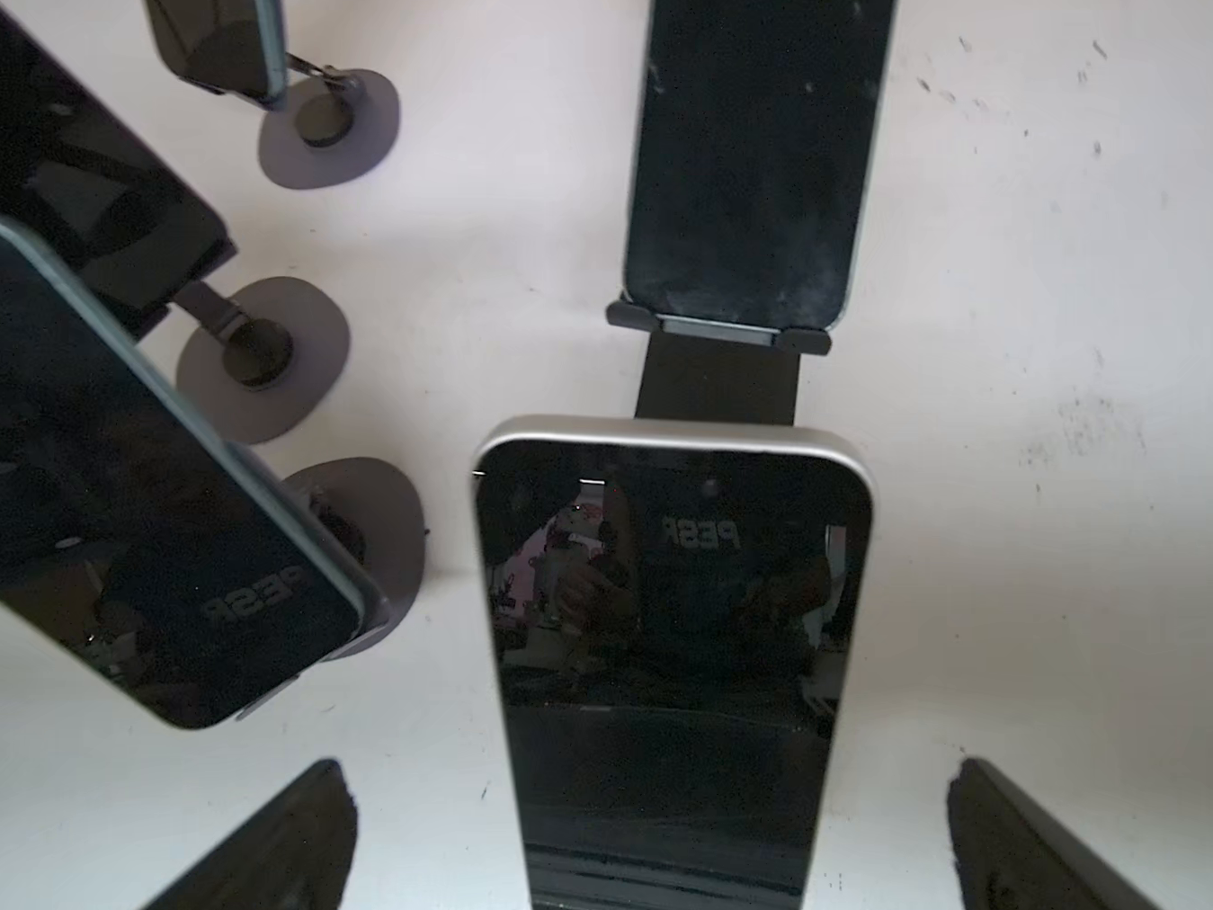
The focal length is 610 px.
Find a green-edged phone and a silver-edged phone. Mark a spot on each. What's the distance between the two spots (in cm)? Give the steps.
Green-edged phone: pixel (47, 484), depth ≈ 16.4 cm
Silver-edged phone: pixel (672, 671), depth ≈ 12.0 cm
Gap in the image plane ≈ 17.1 cm
Depth gap = 16.4 - 12.0 = 4.4 cm
Straight-line distance = √(gap in the image plane² + depth gap²) = √(17.1² + 4.4²) = 17.7 cm
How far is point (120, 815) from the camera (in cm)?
23.6
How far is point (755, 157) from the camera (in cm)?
18.2
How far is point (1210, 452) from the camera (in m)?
0.255
